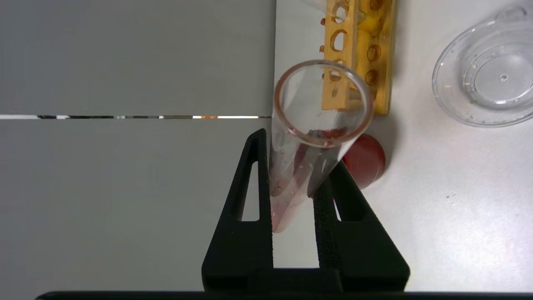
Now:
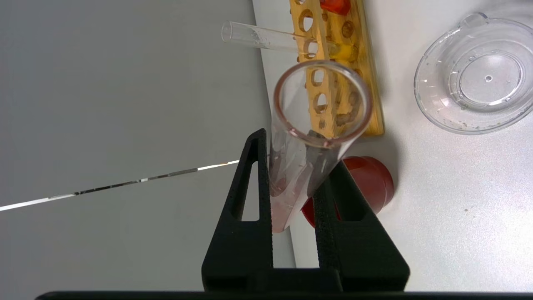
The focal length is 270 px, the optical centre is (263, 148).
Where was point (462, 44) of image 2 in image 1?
[488, 39]
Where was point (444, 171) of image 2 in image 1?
[436, 159]
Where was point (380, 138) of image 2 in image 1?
[383, 118]
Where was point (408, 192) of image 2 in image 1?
[397, 173]
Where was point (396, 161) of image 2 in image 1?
[393, 142]
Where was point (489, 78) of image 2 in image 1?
[504, 77]
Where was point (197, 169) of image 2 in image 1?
[192, 117]
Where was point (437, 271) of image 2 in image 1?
[406, 248]
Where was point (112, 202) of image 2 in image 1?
[101, 134]
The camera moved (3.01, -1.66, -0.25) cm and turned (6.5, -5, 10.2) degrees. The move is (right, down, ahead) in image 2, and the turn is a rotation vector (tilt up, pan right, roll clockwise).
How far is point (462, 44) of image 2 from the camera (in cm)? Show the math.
In image 1: (488, 39)
Lens distortion: small
Corrected for the turn = (488, 39) rotated by (-6.5, 5, -10.2) degrees = (497, 26)
Parallax in x = 497 - 462 = 35 px
Pixels from centre = 497 - 263 = 234 px
Depth = (focal length * move right - pixels from centre * move ahead) / parallax = (270 * 3.01 - 234 * (-0.25)) / 35 = (812.7 - (-58.5)) / 35 = 871.2 / 35 = 24.9 cm
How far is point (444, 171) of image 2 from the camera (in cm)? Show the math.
In image 1: (436, 159)
Lens distortion: small
Corrected for the turn = (436, 159) rotated by (-6.5, 5, -10.2) degrees = (474, 156)
Parallax in x = 474 - 444 = 30 px
Pixels from centre = 474 - 263 = 211 px
Depth = (focal length * move right - pixels from centre * move ahead) / parallax = (270 * 3.01 - 211 * (-0.25)) / 30 = (812.7 - (-52.75)) / 30 = 865.45 / 30 = 28.8 cm
